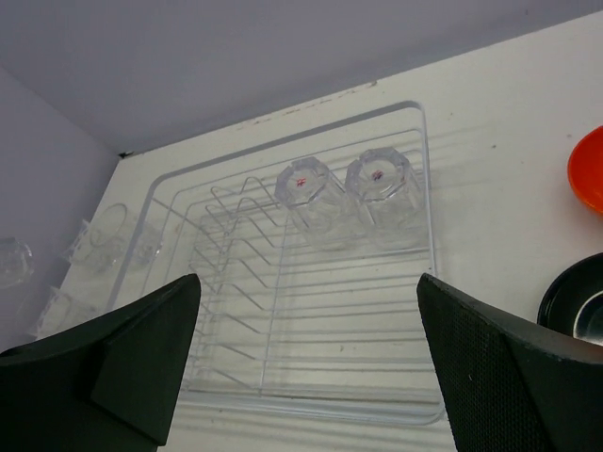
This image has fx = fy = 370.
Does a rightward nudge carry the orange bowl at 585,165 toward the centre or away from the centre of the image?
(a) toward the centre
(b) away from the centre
(b) away from the centre
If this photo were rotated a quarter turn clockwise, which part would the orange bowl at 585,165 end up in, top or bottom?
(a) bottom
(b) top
(a) bottom
